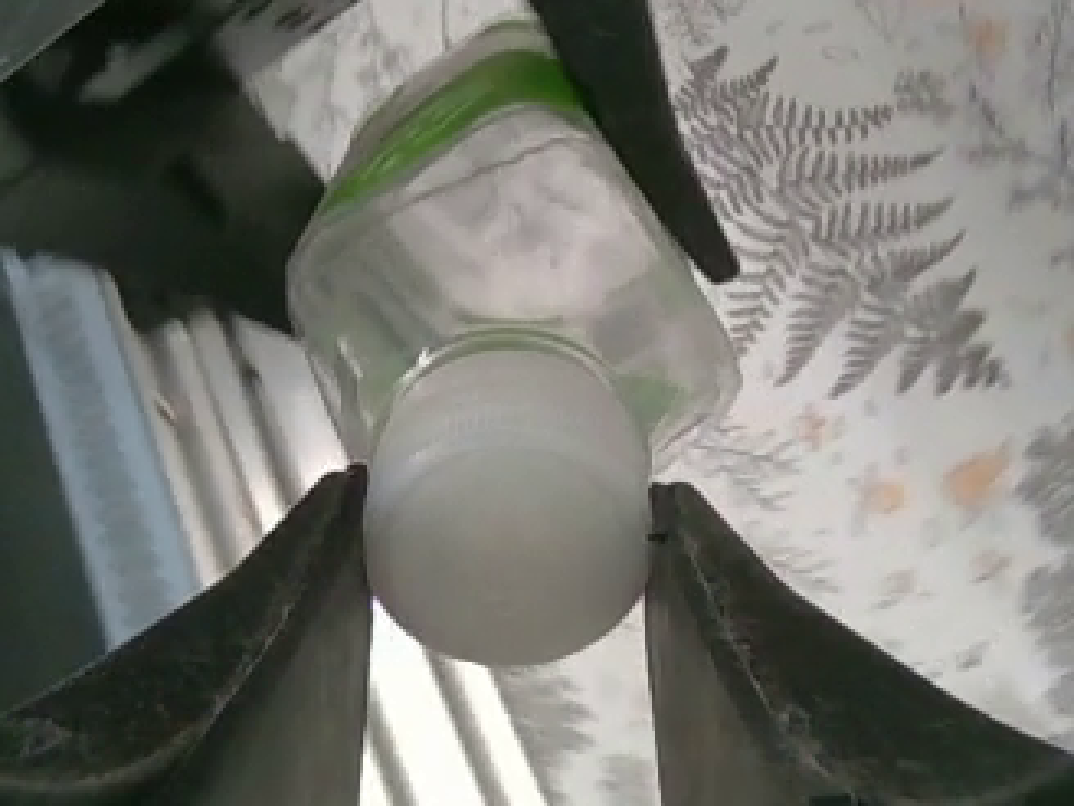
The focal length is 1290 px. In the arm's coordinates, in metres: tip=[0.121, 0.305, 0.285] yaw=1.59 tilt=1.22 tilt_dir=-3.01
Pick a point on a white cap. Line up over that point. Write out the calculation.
White cap: at (502, 489)
Where the gripper would land: (515, 507)
Gap right in the picture ~ 0.004 m
Gap up in the picture ~ -0.002 m
Picture right, in the arm's axes = (cos(yaw), sin(yaw)) = (cos(1.59), sin(1.59)) = (-0.019, 1.000)
Picture up, in the arm's axes = (-sin(yaw), cos(yaw)) = (-1.000, -0.019)
Move = gap right * picture right + gap up * picture up = 0.004 * (-0.019, 1.000) + (-0.002) * (-1.000, -0.019) = (0.002, 0.004) m
Goal = tip + move = (0.121, 0.305) + (0.002, 0.004) = (0.123, 0.309) m
Distance to move = sqrt(0.002**2 + 0.004**2) = 0.004 m
Lined up before moving (within 0.02 m)? 0.004 < 0.02, so yes
